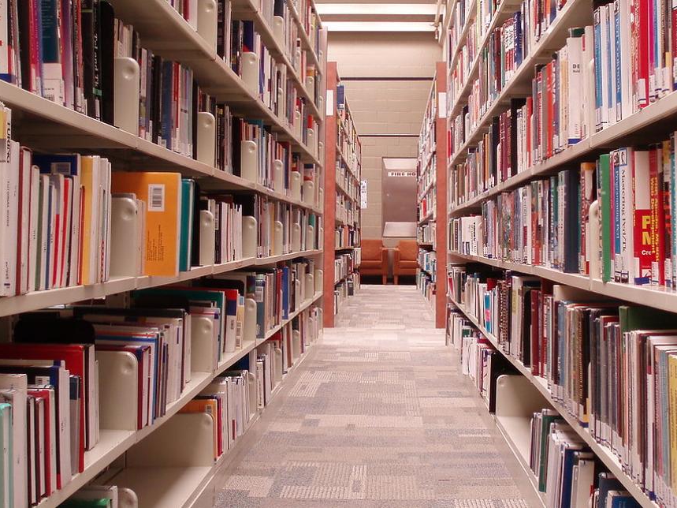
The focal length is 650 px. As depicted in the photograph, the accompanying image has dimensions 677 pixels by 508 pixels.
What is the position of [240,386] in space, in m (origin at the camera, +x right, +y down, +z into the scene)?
(-0.36, 0.50, 2.45)

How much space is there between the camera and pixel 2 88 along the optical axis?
0.96 m

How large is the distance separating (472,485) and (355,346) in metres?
2.75

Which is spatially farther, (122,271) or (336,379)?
(336,379)

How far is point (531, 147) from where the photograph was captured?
2117 mm

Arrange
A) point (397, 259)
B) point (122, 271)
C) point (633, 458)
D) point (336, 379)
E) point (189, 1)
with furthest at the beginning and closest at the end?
point (397, 259)
point (336, 379)
point (189, 1)
point (122, 271)
point (633, 458)

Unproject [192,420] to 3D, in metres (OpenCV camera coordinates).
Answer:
(-0.47, 0.54, 2.10)

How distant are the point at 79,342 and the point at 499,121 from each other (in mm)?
1969

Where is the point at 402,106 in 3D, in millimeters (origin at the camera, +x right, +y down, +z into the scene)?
(1106, -2547, 11111)

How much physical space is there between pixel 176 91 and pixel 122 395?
879mm

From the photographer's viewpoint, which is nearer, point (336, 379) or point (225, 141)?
point (225, 141)

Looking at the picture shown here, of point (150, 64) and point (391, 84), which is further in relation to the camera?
point (391, 84)

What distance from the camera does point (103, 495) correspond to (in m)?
1.40

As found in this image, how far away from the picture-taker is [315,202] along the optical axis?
460 cm

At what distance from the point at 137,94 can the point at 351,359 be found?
3191 mm

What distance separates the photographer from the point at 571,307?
1.63 meters

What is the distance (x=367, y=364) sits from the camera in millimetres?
4281

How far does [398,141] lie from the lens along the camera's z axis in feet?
36.8

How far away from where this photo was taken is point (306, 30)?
421 centimetres

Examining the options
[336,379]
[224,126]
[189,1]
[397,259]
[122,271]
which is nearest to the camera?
[122,271]

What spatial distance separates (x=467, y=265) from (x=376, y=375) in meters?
0.96

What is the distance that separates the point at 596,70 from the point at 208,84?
1.45 m

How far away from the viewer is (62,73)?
4.00ft
